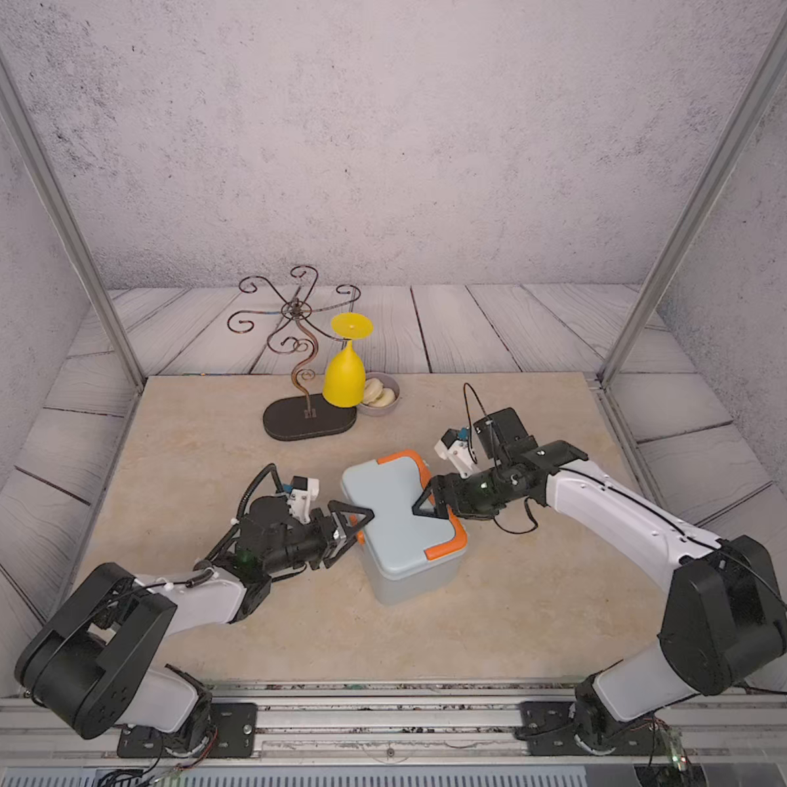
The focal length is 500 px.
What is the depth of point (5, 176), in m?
0.80
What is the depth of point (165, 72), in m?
0.78
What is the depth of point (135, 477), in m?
1.06
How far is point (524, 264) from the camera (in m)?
1.04
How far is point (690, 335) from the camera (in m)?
0.98
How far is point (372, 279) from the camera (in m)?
1.07
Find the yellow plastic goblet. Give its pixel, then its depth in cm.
(342, 383), 92.9 cm
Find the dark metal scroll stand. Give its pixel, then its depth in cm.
(308, 417), 113.4 cm
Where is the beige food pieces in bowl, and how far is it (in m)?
(376, 394), 1.115 m
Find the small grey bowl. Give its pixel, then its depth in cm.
(389, 382), 114.1 cm
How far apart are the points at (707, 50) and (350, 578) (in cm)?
102.7
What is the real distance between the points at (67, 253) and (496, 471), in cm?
89.8
